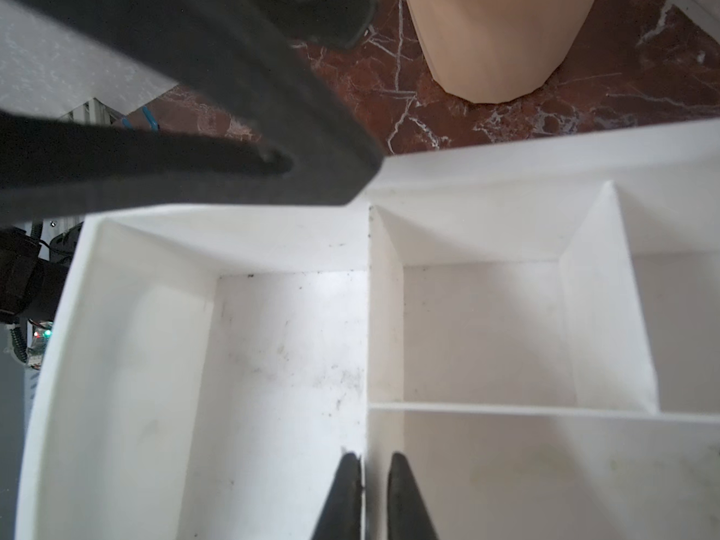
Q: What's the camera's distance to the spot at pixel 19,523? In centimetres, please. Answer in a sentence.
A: In this image, the depth of the spot at pixel 19,523 is roughly 10.9 centimetres.
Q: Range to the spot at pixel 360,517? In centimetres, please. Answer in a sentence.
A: From where the picture was taken, the spot at pixel 360,517 is about 7.6 centimetres away.
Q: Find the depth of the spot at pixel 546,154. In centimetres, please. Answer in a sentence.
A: From the lens, the spot at pixel 546,154 is about 9.2 centimetres away.
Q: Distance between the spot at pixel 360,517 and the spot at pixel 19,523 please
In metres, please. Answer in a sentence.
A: The spot at pixel 360,517 and the spot at pixel 19,523 sit about 0.103 metres from each other.
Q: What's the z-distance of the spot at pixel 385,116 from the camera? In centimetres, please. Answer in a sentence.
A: The estimated depth of the spot at pixel 385,116 from the camera is 43.2 centimetres.
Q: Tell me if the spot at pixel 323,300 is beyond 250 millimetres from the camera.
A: No
